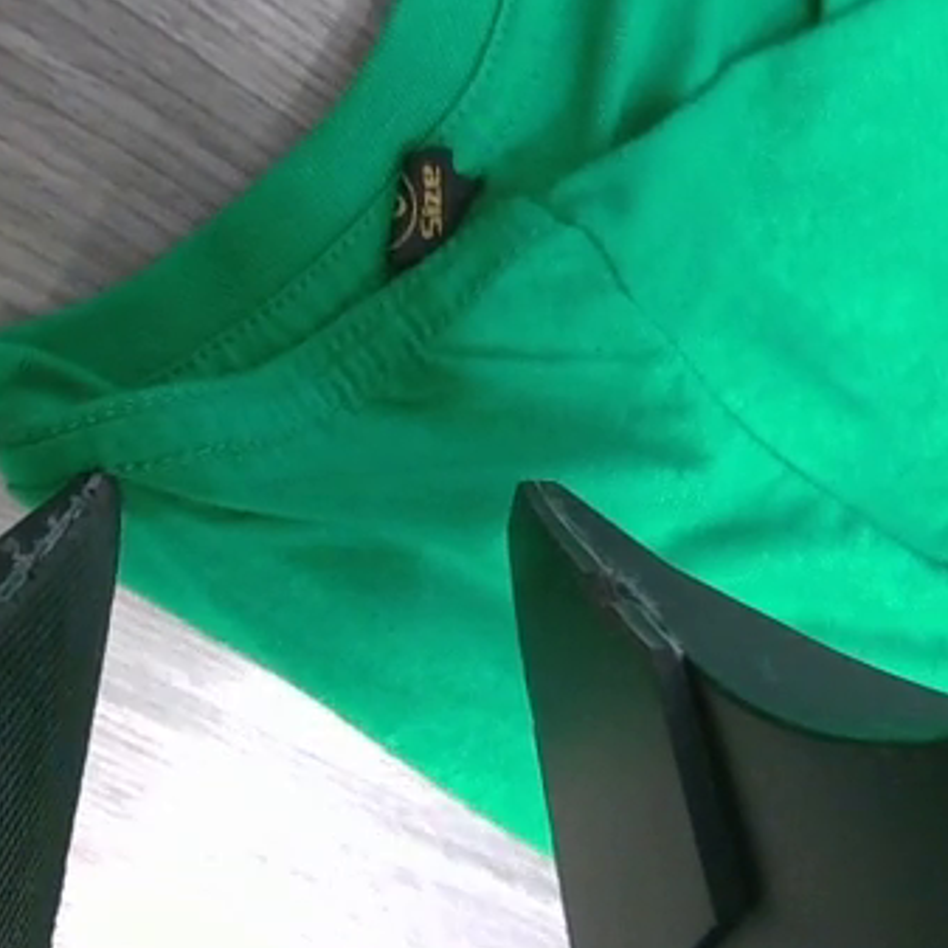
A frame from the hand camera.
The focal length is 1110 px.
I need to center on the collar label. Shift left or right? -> right
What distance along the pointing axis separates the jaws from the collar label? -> 1.4in
